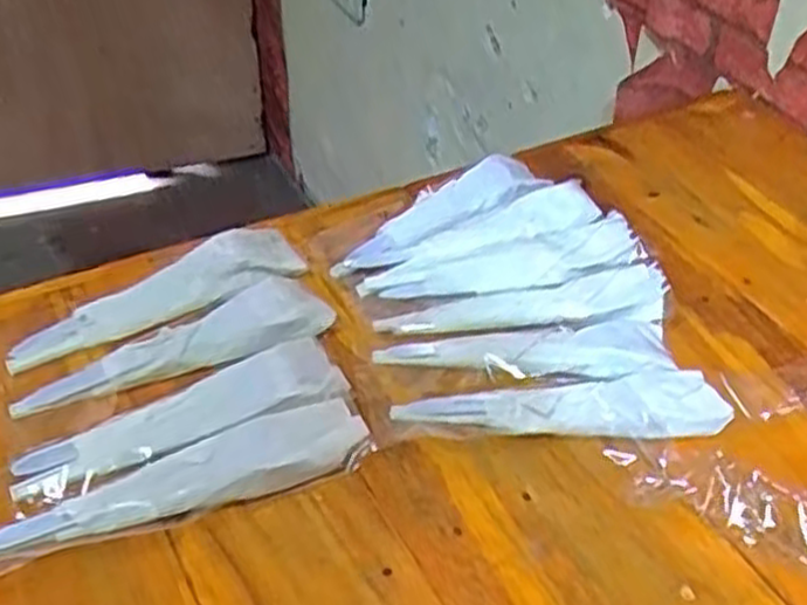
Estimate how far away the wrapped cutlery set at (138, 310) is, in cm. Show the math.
Endpoints: (5, 360), (297, 252)
Actual size: about 16.0 cm
Apparent size = sqrt((297 - 5)^2 + (360 - 252)^2) = 311 px
Focal length: about 880 px
Distance from the camera = focal length * actual size / apparent size = 880 * 16.0 / 311 = 45.3 cm
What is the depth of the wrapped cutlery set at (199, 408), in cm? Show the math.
Endpoints: (10, 488), (337, 368)
Actual size: about 15.9 cm
Apparent size = sqrt((337 - 10)^2 + (488 - 368)^2) = 348 px
Distance from the camera = focal length * actual size / apparent size = 880 * 15.9 / 348 = 40.2 cm
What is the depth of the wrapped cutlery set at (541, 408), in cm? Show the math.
Endpoints: (389, 410), (734, 410)
Actual size: about 16.5 cm
Apparent size = 734 - 389 = 345 px
Distance from the camera = focal length * actual size / apparent size = 880 * 16.5 / 345 = 42.1 cm
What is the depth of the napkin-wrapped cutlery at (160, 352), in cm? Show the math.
Endpoints: (10, 407), (330, 307)
Actual size: about 16.3 cm
Apparent size = sqrt((330 - 10)^2 + (407 - 307)^2) = 335 px
Distance from the camera = focal length * actual size / apparent size = 880 * 16.3 / 335 = 42.8 cm
